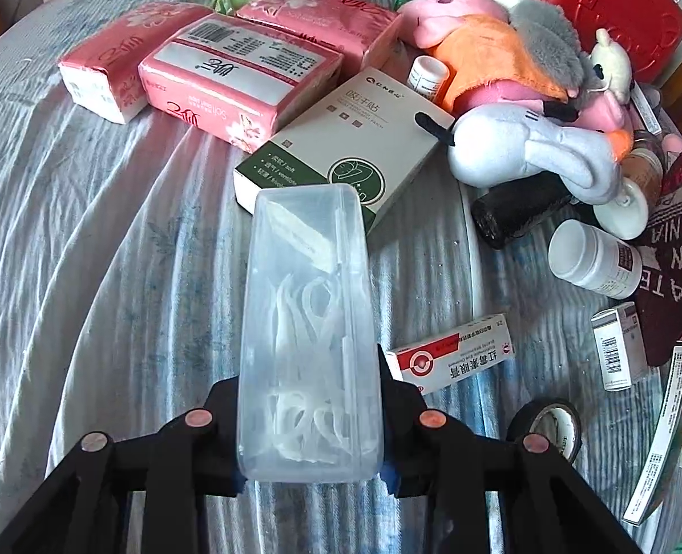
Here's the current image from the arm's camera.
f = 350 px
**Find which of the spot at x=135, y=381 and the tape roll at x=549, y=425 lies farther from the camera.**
tape roll at x=549, y=425

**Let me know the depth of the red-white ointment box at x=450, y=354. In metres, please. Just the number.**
0.179

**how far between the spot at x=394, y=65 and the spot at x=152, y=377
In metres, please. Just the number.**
0.317

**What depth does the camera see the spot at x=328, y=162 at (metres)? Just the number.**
0.187

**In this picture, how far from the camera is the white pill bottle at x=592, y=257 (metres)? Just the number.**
0.199

